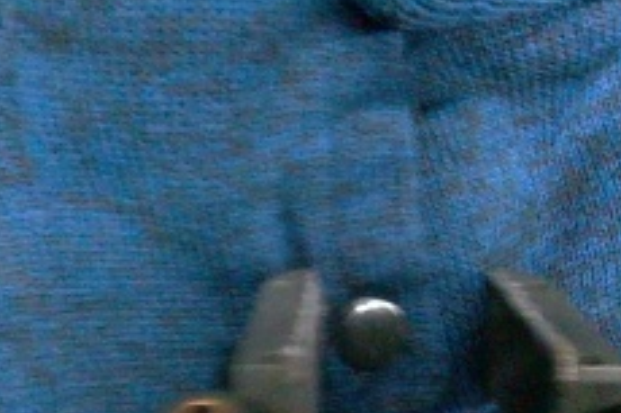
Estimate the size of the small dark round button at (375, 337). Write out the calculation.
Actual size ≈ 1.2 cm
Endpoints: (375, 298), (375, 368)
Size in the image = 368 - 298 = 70 px
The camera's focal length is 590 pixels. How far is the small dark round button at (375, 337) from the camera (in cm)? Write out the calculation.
Distance = focal length * actual size / size in the image = 590 * 1.2 / 70 = 10.1 cm
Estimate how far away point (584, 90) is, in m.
0.104
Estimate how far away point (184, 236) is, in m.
0.103
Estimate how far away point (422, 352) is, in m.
0.101
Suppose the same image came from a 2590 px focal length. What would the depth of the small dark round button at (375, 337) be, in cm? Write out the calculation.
Distance = focal length * actual size / size in the image = 2590 * 1.2 / 70 = 44.4 cm
